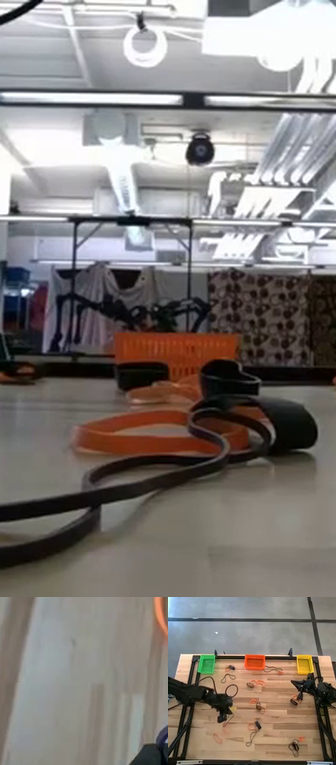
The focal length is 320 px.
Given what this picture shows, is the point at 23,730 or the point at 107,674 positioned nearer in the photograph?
the point at 23,730

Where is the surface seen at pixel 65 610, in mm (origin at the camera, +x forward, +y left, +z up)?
(231, 12, 50)

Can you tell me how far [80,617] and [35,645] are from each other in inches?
1.50

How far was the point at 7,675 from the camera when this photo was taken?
0.211 m

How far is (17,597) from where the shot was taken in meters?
0.226

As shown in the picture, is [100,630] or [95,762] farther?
[100,630]

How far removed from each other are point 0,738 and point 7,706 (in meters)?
0.020

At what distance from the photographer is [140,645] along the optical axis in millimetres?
236

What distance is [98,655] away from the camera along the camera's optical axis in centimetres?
22.7

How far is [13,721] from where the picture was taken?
20.4 centimetres

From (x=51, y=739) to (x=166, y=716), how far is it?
0.277 feet

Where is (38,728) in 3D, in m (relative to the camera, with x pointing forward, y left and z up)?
(0.206, 0.028, -0.031)

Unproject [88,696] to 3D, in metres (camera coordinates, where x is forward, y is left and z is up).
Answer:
(0.218, -0.004, -0.011)

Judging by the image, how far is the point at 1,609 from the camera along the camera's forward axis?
221mm

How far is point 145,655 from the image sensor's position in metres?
0.234

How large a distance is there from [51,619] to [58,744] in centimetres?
8.6

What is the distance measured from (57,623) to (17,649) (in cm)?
3.4

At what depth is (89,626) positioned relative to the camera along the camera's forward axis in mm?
231

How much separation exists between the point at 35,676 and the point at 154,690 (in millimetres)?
85

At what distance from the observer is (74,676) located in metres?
0.219
